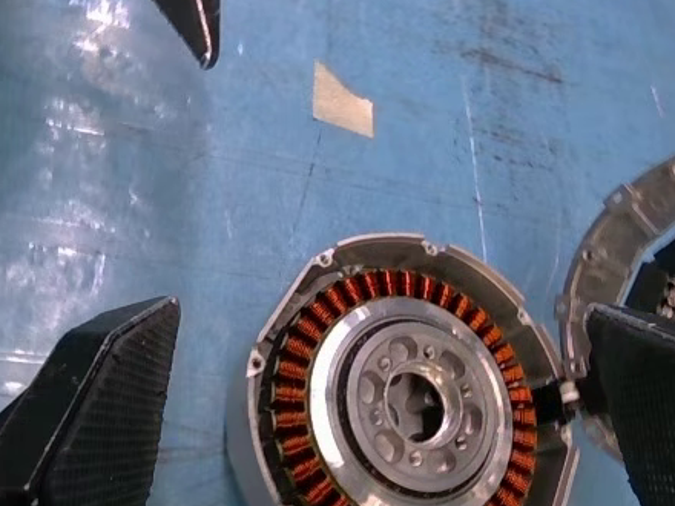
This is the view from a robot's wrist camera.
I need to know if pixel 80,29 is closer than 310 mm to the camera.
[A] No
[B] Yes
[B]
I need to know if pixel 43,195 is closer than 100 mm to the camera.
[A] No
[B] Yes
[A]
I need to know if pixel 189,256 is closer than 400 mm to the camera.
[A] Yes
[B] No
[A]
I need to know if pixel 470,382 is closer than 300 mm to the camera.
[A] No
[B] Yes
[B]
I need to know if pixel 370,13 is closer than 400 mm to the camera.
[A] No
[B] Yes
[B]
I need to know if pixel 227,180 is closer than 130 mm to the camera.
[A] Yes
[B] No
[B]
